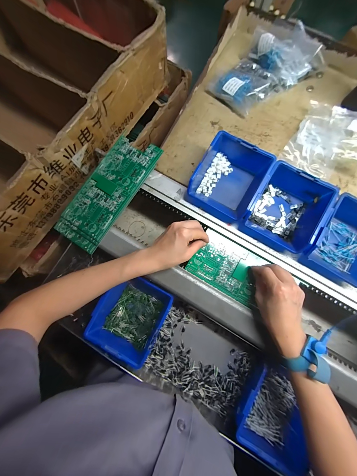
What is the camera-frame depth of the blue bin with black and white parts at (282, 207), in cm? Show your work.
Edge pixels: (310, 174), (269, 247)
Physical size across the view ≈ 15.7 cm
Size in the image = √((310 - 269)² + (247 - 174)²) = 84 px
Focal length ≈ 190 px
Distance = focal length · physical size / size in the image = 190 · 15.7 / 84 = 35.5 cm
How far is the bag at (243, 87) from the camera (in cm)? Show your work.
Edge pixels: (223, 103), (267, 71)
Physical size across the view ≈ 11.9 cm
Size in the image = √((267 - 223)² + (103 - 71)²) = 54 px
Distance = focal length · physical size / size in the image = 190 · 11.9 / 54 = 41.9 cm
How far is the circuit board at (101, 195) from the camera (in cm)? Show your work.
Edge pixels: (151, 145), (77, 246)
Physical size across the view ≈ 24.9 cm
Size in the image = √((151 - 77)² + (246 - 145)²) = 125 px
Distance = focal length · physical size / size in the image = 190 · 24.9 / 125 = 37.8 cm
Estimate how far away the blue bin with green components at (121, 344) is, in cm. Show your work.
Edge pixels: (149, 282), (109, 354)
Physical size across the view ≈ 16.1 cm
Size in the image = √((149 - 109)² + (354 - 282)²) = 82 px
Distance = focal length · physical size / size in the image = 190 · 16.1 / 82 = 37.3 cm
